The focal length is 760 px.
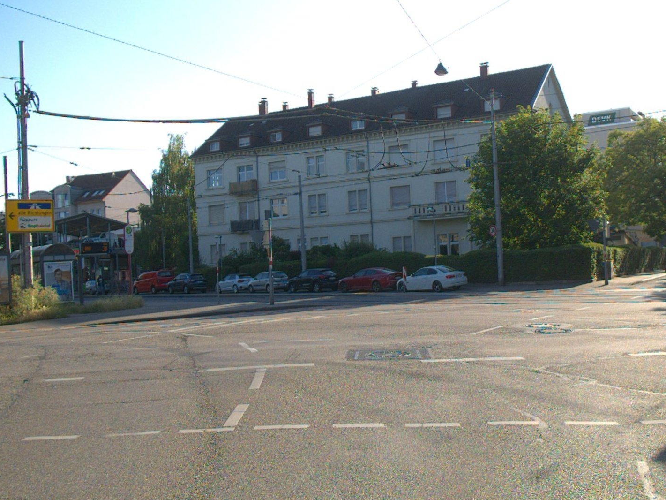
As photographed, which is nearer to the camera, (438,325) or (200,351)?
(200,351)

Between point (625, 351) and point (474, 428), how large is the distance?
5.48m

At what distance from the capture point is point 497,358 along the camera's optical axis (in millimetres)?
10820

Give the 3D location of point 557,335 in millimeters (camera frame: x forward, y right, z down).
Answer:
(13470, 4047, 1471)

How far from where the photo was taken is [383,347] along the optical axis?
1253 centimetres

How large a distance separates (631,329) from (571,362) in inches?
177

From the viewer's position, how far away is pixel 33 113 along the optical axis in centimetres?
3065

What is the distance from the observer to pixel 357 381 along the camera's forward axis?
9.39m

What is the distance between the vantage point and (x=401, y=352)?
11.8 m

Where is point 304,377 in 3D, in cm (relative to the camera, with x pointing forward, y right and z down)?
(966, -35, 155)

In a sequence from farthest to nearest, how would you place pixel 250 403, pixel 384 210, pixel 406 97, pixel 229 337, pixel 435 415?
1. pixel 406 97
2. pixel 384 210
3. pixel 229 337
4. pixel 250 403
5. pixel 435 415

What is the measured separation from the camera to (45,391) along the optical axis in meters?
9.92

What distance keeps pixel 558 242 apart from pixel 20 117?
3062cm

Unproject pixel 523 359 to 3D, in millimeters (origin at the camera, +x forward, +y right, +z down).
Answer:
(10753, 2739, 1494)

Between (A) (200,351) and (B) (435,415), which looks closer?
(B) (435,415)

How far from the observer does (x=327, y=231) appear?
71859mm

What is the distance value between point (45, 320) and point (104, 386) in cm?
2158

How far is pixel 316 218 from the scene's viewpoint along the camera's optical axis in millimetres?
72516

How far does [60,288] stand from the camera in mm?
36583

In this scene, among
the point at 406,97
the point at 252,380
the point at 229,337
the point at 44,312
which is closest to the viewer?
the point at 252,380

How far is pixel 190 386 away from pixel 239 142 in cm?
6942

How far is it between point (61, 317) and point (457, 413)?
26.0 m

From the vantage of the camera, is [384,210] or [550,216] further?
[384,210]
